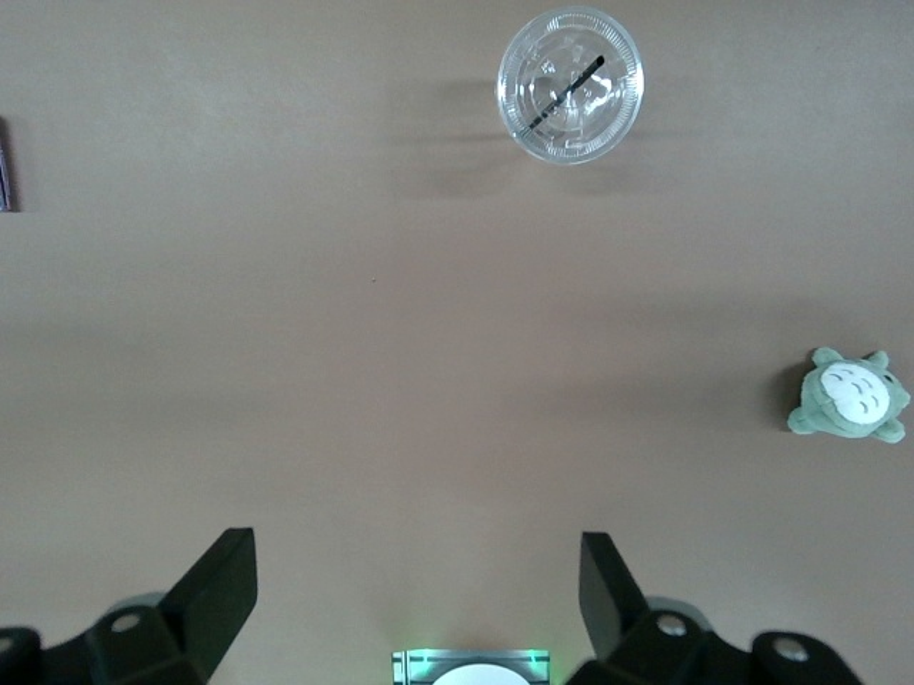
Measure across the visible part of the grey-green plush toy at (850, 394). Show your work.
True size ≈ 7.6 cm
Endpoints: (846, 435), (854, 358)
Size in the image = √((854 - 846)² + (435 - 358)²) = 77 px
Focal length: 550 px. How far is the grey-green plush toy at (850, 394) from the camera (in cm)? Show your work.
Depth = focal length · true size / size in the image = 550 · 7.6 / 77 = 54.3 cm
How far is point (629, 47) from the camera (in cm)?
41.9
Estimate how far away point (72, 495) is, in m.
0.61
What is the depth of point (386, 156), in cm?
51.5
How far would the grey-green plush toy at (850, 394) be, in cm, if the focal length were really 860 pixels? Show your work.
Depth = focal length · true size / size in the image = 860 · 7.6 / 77 = 84.9 cm
